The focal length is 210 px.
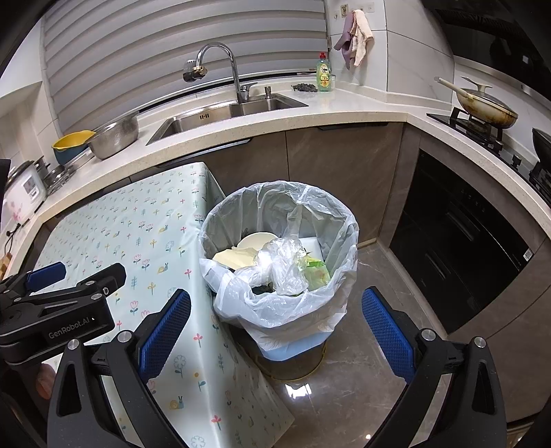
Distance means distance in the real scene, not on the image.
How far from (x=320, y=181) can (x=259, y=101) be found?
0.508m

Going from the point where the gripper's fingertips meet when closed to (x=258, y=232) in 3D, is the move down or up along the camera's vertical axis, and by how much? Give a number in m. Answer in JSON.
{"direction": "up", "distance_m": 0.036}

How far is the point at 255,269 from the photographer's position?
0.895 ft

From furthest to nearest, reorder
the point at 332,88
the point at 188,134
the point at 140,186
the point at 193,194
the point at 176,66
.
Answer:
the point at 332,88
the point at 176,66
the point at 188,134
the point at 140,186
the point at 193,194

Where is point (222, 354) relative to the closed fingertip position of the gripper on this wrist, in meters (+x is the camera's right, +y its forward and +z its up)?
(-0.066, 0.091, -0.110)

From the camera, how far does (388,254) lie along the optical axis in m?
1.080

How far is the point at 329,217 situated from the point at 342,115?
0.416 m

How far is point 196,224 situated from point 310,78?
1.104 metres

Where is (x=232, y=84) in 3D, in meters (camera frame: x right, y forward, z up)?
(-0.234, 0.917, 0.781)

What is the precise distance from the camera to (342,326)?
0.886m

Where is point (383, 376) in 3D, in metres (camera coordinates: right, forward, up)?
(0.457, 0.680, -0.622)

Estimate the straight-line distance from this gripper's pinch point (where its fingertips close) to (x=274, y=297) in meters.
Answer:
0.114

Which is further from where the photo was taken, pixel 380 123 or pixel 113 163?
pixel 380 123

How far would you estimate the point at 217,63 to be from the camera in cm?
82.0

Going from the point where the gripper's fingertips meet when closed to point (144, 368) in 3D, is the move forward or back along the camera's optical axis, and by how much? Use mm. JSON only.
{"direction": "back", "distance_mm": 73}

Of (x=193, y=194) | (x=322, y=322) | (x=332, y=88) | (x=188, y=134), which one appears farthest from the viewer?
(x=332, y=88)

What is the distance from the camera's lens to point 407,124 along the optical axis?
2.126 ft

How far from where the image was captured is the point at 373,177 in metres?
0.814

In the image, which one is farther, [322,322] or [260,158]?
[260,158]

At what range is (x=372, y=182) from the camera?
32.82 inches

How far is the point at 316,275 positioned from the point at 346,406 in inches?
29.45

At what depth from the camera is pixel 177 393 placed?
0.161 metres

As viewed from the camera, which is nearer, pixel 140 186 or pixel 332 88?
pixel 140 186

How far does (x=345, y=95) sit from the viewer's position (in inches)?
31.62

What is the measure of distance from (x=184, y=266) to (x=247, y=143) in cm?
43.4

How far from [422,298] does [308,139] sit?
0.906m

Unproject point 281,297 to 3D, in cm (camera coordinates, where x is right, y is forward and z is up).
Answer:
(0.5, 23.7, -7.4)
